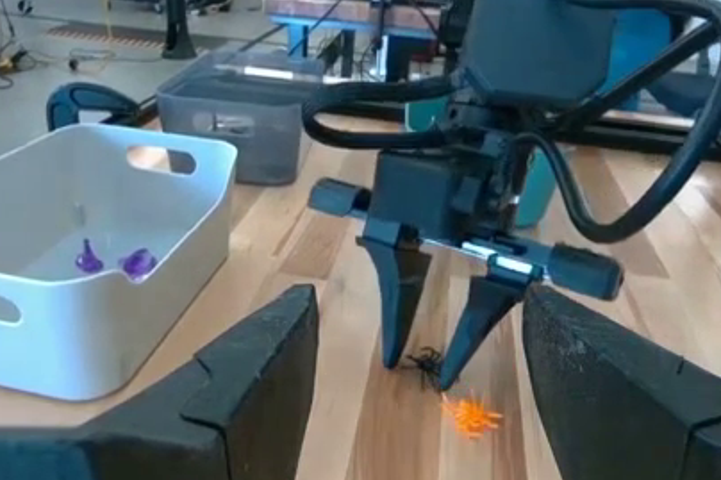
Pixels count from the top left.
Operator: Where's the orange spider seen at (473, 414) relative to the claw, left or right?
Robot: right
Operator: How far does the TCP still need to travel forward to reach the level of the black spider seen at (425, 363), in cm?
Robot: 20.5
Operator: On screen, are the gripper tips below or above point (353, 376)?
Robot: above
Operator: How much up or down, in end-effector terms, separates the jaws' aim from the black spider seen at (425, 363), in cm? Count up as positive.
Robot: -15.0
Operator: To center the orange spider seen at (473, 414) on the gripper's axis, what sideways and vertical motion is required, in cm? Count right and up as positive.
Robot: (4.5, -15.8)
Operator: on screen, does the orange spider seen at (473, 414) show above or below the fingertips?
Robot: below
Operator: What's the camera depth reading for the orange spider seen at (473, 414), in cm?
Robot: 32.0
